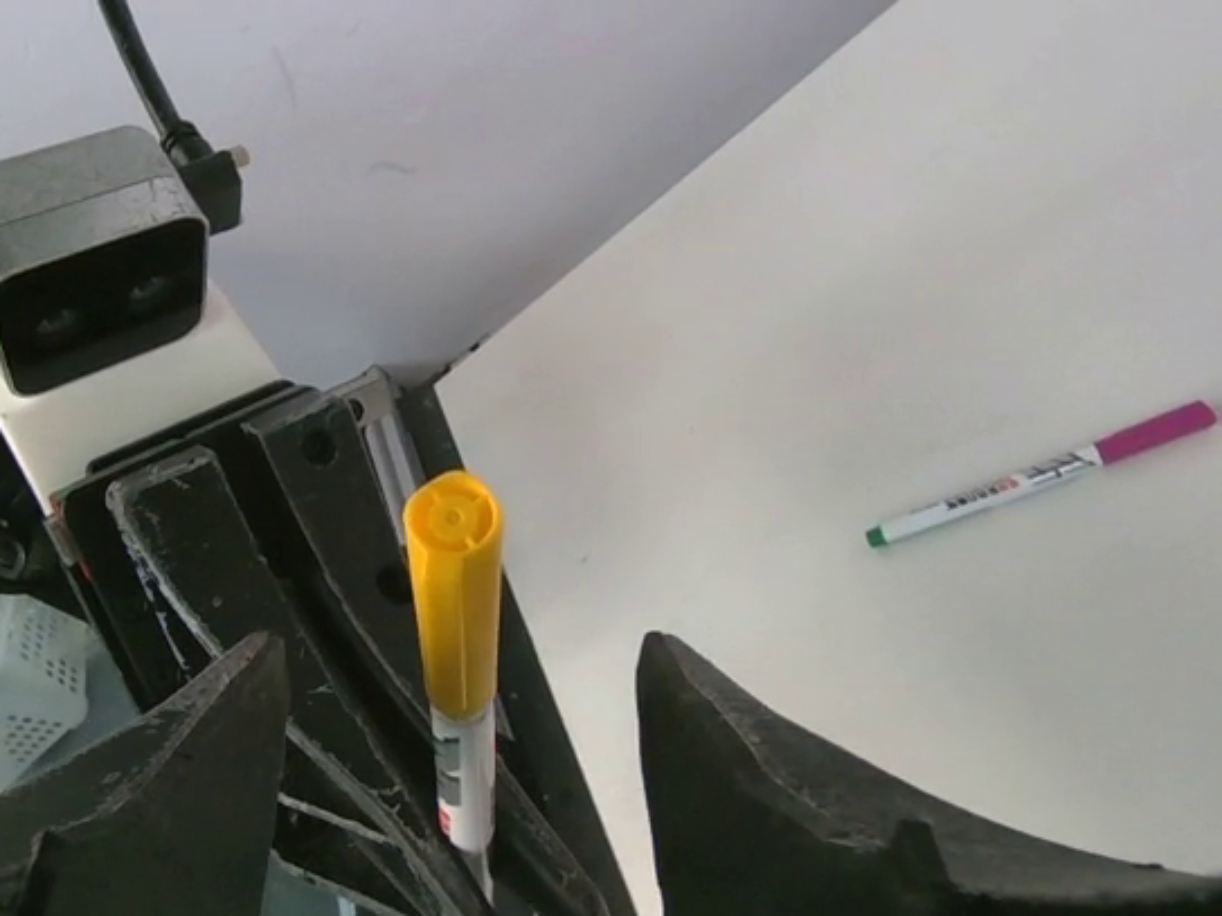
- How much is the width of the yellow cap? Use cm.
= 1.1
